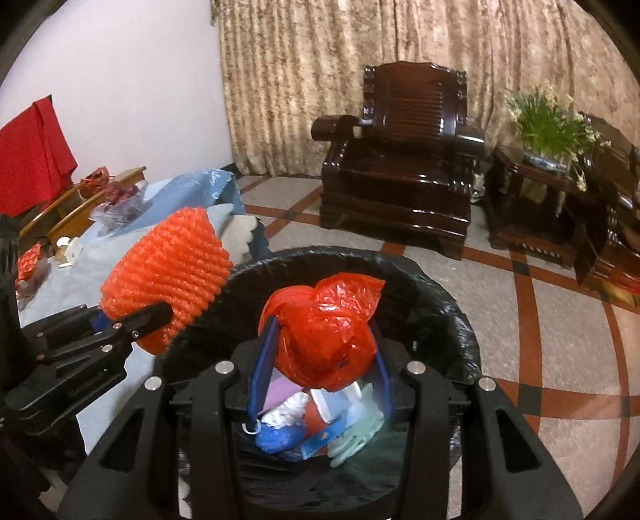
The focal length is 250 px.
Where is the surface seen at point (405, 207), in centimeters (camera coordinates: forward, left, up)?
(108.2, -39.8, 25.7)

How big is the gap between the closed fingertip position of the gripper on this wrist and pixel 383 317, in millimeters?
199

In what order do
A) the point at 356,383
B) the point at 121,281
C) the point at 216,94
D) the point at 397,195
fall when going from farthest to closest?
the point at 216,94 > the point at 397,195 > the point at 356,383 > the point at 121,281

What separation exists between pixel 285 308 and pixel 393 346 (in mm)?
50

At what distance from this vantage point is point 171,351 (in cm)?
22.4

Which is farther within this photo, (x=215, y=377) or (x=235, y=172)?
(x=235, y=172)

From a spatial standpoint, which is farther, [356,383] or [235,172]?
[235,172]

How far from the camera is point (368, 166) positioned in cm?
117.1

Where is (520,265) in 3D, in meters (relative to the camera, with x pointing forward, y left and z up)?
(0.964, -1.041, -0.020)

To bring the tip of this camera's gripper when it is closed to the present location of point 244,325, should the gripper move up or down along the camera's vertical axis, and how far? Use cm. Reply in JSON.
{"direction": "down", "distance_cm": 5.4}

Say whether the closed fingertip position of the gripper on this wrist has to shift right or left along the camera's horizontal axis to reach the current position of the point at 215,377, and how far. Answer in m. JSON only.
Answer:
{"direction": "left", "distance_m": 0.036}

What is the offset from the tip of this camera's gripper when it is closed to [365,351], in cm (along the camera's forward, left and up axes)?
(-3.5, -1.7, 0.0)

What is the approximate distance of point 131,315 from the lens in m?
0.12

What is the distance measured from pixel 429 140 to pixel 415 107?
24.5cm

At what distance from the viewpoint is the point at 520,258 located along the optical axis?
1.01 metres

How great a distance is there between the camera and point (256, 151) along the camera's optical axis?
224.3 cm

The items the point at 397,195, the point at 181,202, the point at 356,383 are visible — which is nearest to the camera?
the point at 356,383

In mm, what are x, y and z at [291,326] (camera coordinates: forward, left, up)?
(103, 13, -28)

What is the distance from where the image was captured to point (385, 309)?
0.30m

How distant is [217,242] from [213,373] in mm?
126

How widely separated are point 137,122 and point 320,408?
7.357 ft

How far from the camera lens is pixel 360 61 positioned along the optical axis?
4.368 ft

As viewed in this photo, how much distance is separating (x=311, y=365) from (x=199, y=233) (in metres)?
0.12

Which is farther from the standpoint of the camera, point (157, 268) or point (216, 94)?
point (216, 94)

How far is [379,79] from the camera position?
127.1 centimetres

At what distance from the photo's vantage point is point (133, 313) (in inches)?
4.79

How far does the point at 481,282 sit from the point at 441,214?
14.04 inches
